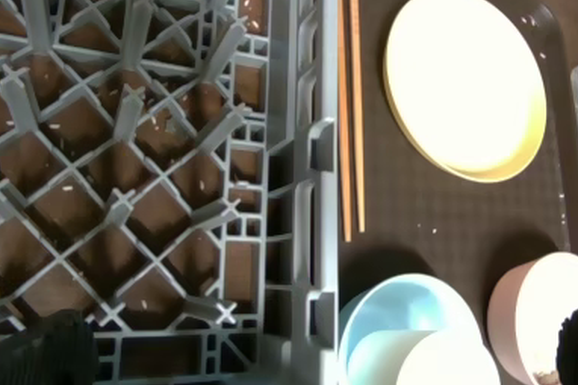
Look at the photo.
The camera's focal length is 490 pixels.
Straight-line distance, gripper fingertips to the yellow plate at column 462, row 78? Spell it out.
Forty-one centimetres

